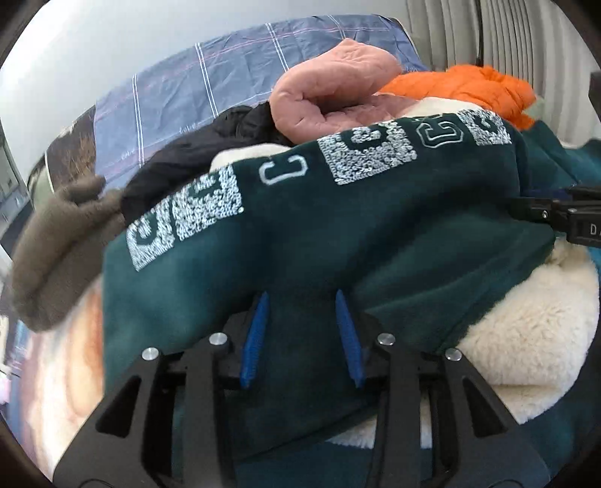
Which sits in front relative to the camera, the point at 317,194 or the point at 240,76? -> the point at 317,194
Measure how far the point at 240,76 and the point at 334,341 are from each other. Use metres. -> approx. 0.919 metres
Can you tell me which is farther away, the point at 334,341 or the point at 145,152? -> the point at 145,152
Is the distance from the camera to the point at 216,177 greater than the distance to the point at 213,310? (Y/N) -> Y
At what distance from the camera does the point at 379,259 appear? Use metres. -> approx. 0.114 metres
